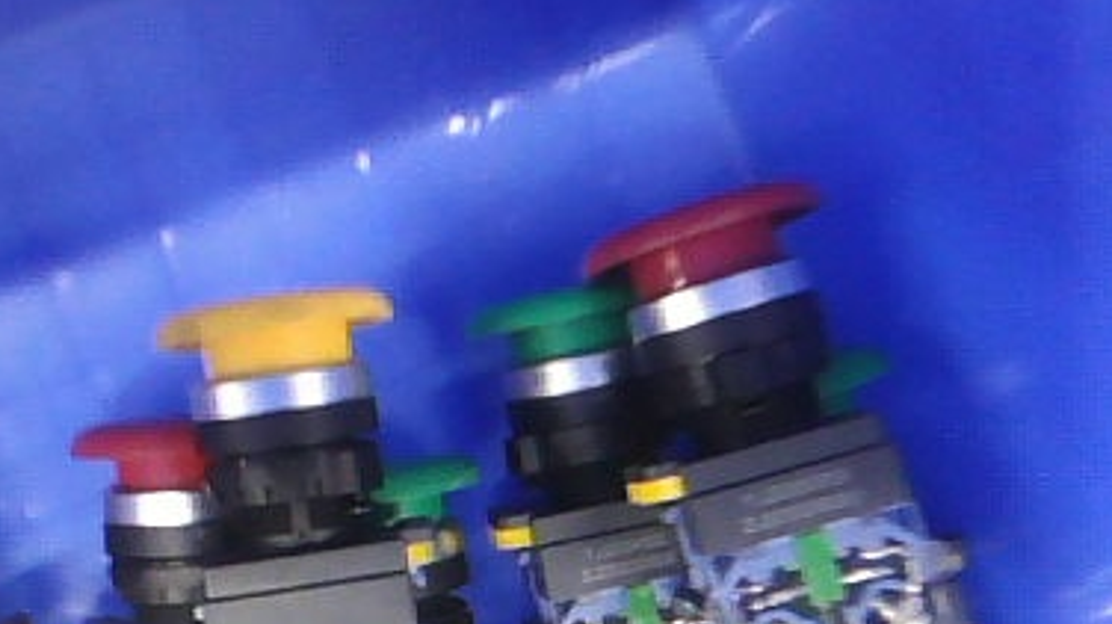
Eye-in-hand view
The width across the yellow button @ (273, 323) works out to 0.5 inches.
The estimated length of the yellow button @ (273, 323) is 1.3 inches.
